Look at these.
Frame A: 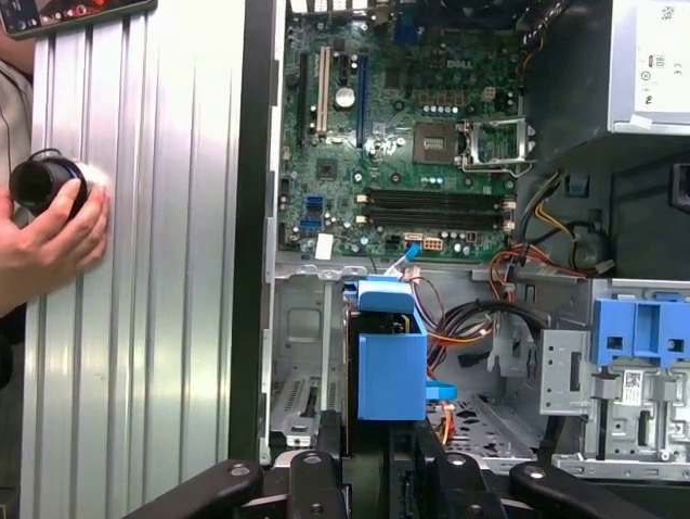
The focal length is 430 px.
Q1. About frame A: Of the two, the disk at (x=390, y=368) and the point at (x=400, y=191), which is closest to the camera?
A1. The disk at (x=390, y=368)

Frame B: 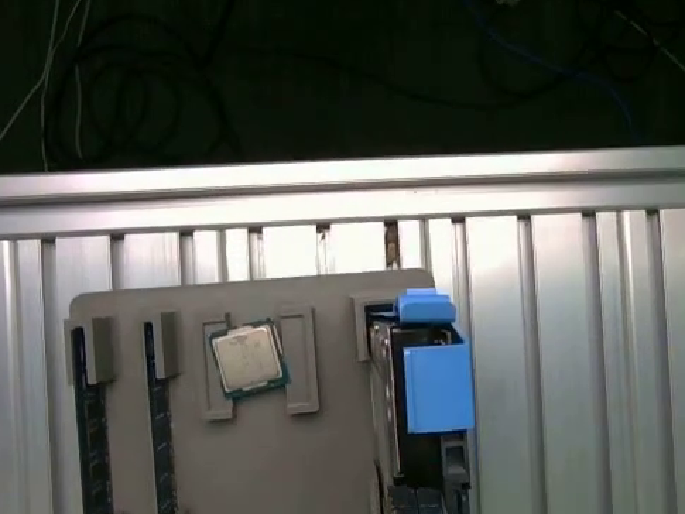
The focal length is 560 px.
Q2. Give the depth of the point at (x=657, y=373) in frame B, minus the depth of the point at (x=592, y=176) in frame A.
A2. -134 mm

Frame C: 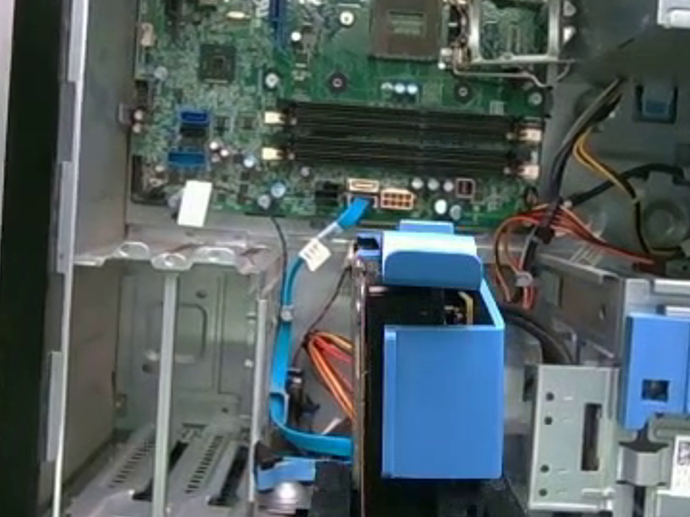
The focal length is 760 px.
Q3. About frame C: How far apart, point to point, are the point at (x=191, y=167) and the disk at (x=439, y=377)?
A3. 339 mm

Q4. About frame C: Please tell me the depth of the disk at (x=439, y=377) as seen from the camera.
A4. 130 mm

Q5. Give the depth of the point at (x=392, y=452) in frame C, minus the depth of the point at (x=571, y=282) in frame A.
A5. -188 mm

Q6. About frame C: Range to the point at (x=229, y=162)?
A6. 444 mm

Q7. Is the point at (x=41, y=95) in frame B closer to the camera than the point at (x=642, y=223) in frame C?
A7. No

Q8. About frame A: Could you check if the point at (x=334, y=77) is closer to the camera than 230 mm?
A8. No

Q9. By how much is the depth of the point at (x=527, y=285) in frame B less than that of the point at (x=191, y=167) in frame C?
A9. 119 mm

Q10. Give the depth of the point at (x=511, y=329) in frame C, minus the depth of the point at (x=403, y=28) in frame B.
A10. -766 mm

